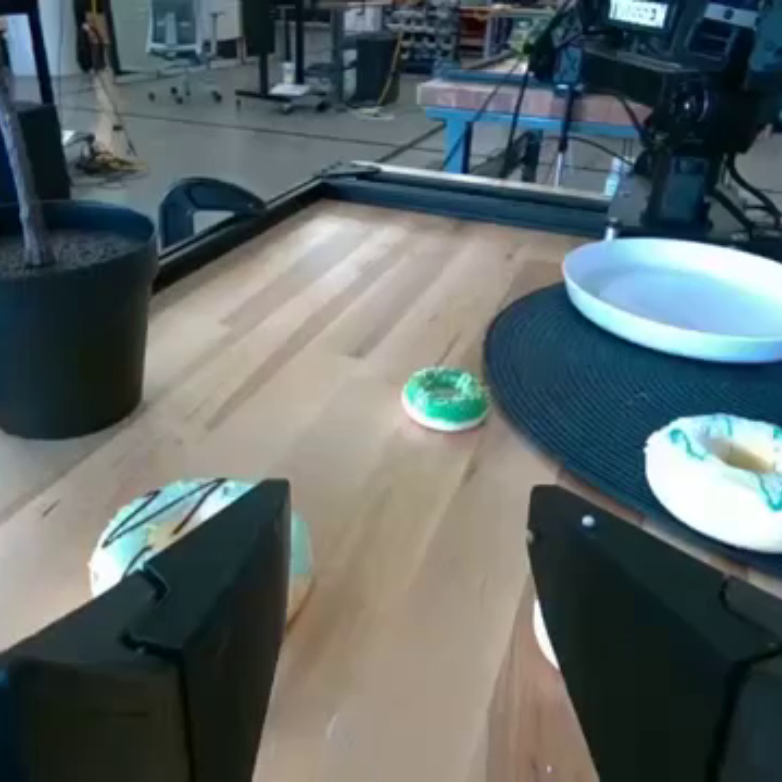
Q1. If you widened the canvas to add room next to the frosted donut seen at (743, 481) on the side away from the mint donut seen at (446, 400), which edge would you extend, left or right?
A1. Right.

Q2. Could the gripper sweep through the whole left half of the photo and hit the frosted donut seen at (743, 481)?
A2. No.

